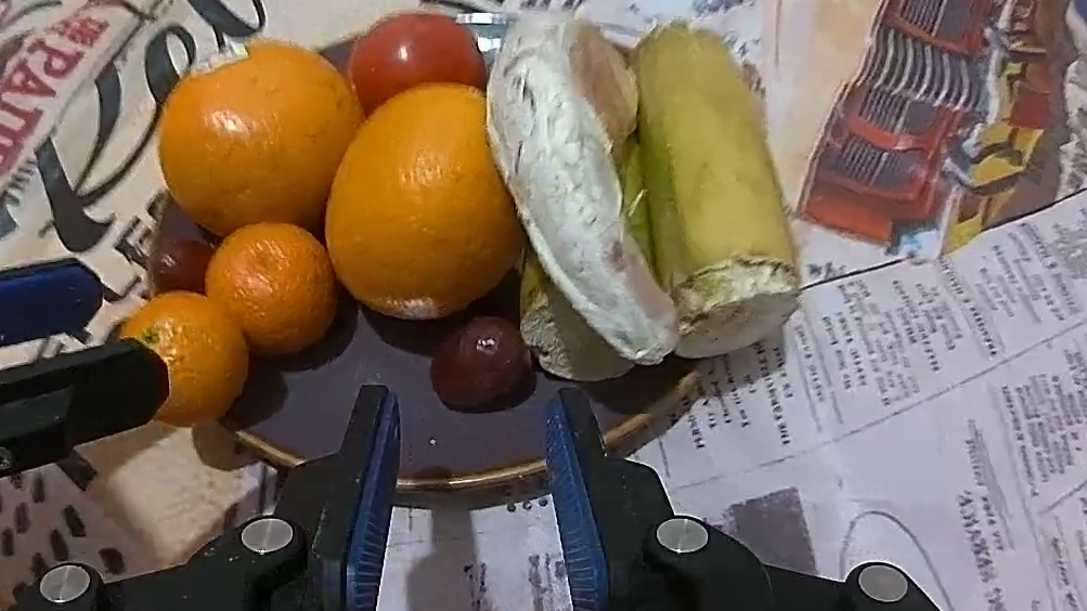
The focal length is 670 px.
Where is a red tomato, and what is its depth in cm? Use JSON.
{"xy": [410, 50], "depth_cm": 21.7}
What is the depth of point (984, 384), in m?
0.149
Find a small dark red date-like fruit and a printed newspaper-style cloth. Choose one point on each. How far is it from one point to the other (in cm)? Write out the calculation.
Small dark red date-like fruit: pixel (482, 363), depth ≈ 16.5 cm
Printed newspaper-style cloth: pixel (1012, 392), depth ≈ 14.5 cm
Offset in the image plane ≈ 15.7 cm
Depth offset = 16.5 − 14.5 = 2.0 cm
Total distance = √(offset in the image plane² + depth offset²) = √(15.7² + 2.0²) = 15.8 cm
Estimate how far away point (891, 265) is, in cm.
18.0
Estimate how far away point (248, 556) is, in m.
0.073
